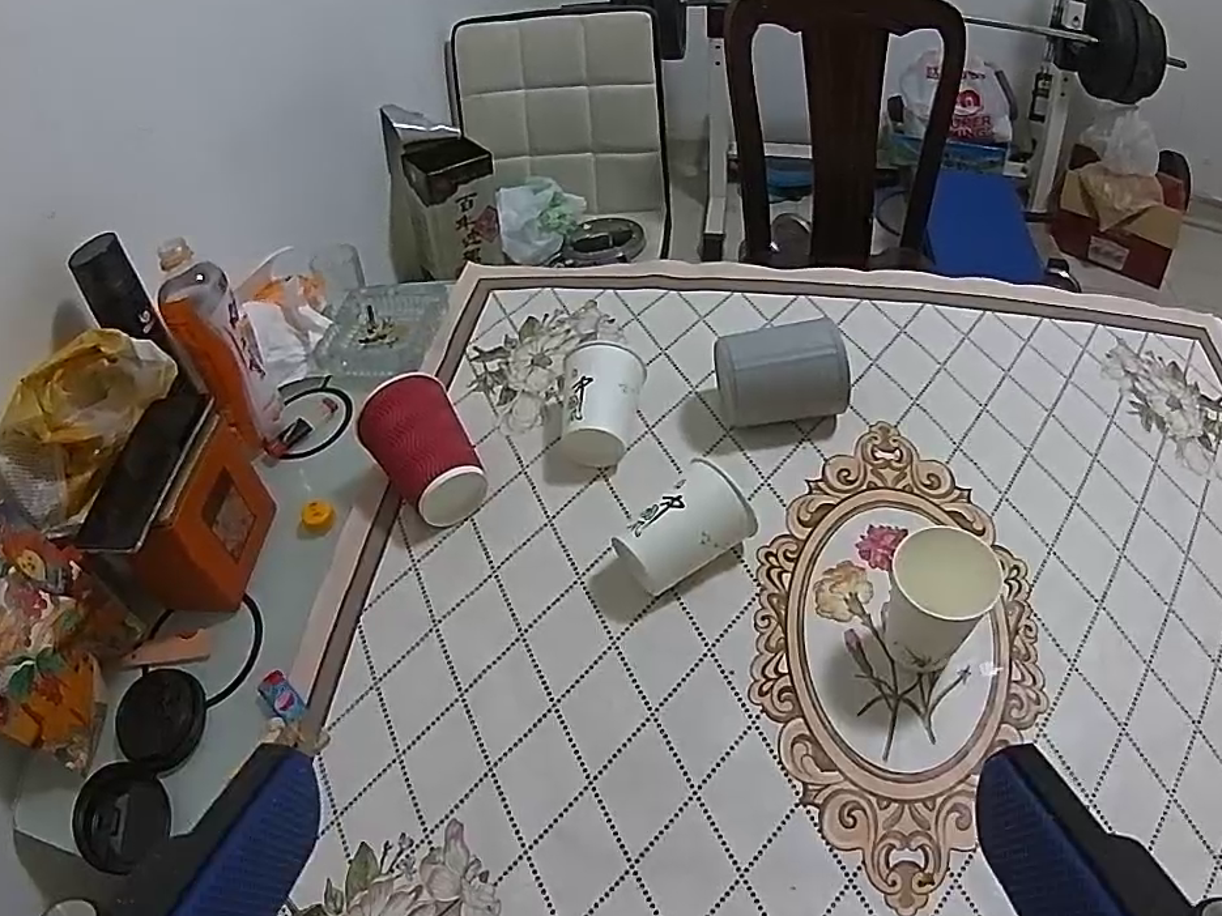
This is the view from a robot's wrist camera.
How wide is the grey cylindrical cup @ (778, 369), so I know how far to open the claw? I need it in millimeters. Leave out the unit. 110
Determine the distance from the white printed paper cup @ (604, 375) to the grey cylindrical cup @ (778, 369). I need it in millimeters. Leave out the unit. 143
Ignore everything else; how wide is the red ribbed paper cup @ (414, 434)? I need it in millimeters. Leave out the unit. 73
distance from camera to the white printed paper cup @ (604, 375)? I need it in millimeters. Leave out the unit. 657
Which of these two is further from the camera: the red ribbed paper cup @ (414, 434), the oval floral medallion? red ribbed paper cup
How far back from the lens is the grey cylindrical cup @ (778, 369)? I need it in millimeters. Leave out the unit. 636
